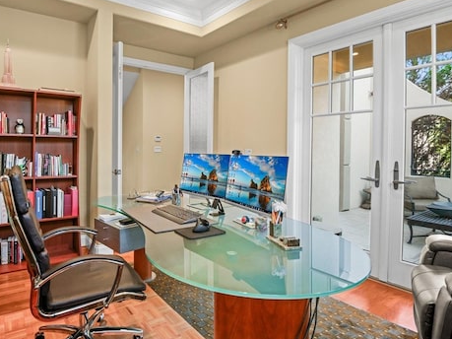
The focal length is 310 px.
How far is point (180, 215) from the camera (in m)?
2.025
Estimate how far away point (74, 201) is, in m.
3.324
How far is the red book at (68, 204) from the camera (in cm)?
332.2
